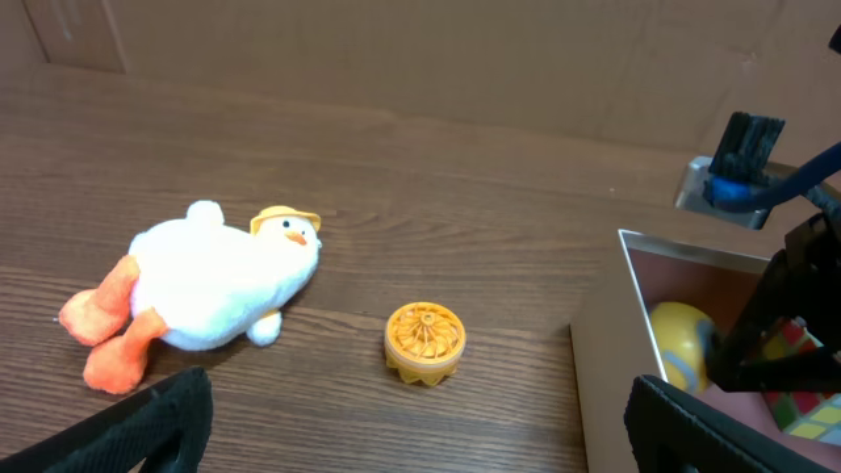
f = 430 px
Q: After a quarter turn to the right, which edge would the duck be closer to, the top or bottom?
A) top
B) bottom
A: A
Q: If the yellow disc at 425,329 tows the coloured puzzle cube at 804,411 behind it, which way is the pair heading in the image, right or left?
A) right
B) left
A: B
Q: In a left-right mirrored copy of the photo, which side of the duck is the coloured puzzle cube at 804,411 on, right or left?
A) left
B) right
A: A
